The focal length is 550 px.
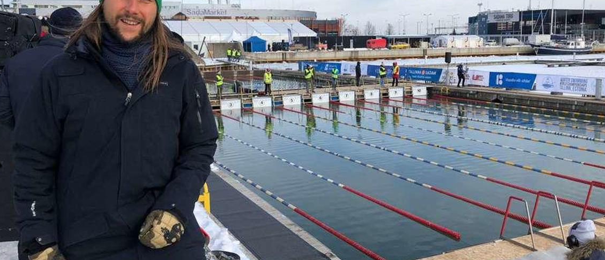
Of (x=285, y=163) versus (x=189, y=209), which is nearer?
(x=189, y=209)

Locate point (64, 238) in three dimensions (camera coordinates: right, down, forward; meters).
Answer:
(-0.73, 0.33, 1.71)

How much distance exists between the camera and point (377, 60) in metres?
52.7

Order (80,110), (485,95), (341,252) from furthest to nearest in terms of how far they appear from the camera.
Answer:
(485,95)
(341,252)
(80,110)

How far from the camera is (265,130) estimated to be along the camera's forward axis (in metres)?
17.8

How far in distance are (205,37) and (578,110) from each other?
43.9 m

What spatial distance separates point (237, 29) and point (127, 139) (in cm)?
6658

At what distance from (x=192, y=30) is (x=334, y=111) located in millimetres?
42343

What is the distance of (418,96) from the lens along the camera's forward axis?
25.8m

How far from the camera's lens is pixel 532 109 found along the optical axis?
21.1 metres

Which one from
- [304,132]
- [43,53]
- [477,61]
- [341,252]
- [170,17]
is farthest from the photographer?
[170,17]

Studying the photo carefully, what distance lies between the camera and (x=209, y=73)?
3699 centimetres

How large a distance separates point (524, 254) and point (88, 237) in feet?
16.2

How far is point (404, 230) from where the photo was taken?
325 inches

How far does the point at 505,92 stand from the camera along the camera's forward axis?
75.7 ft

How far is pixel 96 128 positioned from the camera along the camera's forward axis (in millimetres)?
1649

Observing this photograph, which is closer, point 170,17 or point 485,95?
point 485,95

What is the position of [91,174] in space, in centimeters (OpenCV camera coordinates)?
(-63, 13, 167)

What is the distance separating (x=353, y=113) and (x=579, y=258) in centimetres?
1720

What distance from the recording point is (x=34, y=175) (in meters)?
1.66

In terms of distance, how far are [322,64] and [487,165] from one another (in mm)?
24999

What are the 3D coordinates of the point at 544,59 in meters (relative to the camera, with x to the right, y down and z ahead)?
(20.48, -5.95, 46.75)

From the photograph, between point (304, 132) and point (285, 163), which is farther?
point (304, 132)
